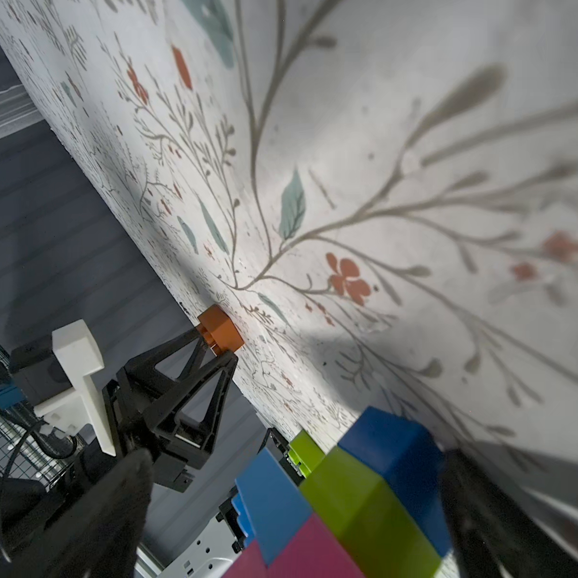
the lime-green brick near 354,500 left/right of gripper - right
